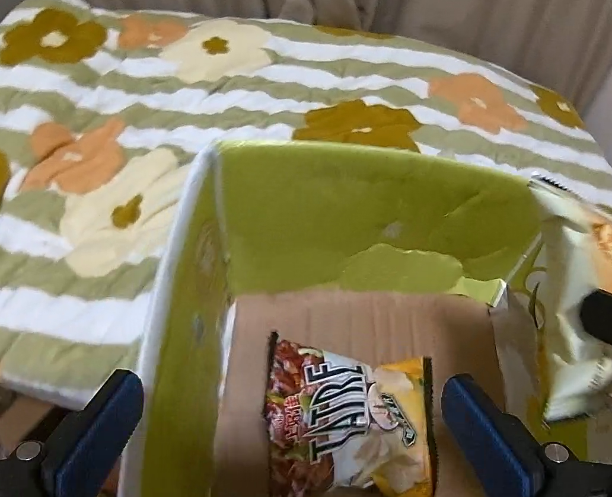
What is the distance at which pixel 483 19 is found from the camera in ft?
3.233

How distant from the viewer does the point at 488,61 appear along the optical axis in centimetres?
111.7

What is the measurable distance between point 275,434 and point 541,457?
189 millimetres

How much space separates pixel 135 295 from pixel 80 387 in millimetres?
149

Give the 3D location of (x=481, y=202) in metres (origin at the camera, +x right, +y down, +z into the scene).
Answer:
(0.122, -0.033, 0.234)

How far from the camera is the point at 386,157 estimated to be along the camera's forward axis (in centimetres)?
21.3

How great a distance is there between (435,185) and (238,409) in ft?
0.651

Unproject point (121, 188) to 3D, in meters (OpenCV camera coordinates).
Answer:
(-0.311, -0.106, 0.560)

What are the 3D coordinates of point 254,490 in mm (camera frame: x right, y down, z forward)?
(-33, 157, 198)

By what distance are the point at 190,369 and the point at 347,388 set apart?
114 mm

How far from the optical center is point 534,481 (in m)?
0.056

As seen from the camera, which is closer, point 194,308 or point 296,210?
point 194,308

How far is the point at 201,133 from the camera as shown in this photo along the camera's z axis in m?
0.660

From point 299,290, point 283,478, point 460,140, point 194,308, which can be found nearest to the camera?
point 194,308

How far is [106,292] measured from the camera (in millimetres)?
454

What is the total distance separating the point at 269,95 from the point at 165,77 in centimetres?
25.2

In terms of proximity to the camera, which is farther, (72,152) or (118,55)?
(118,55)

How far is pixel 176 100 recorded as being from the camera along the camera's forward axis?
2.330 feet

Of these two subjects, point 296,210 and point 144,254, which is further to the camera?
point 144,254

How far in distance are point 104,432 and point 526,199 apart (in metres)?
0.272

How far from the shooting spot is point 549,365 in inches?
4.81

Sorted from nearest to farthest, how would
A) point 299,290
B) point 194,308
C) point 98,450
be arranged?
point 98,450, point 194,308, point 299,290

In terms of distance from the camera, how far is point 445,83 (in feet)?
2.822
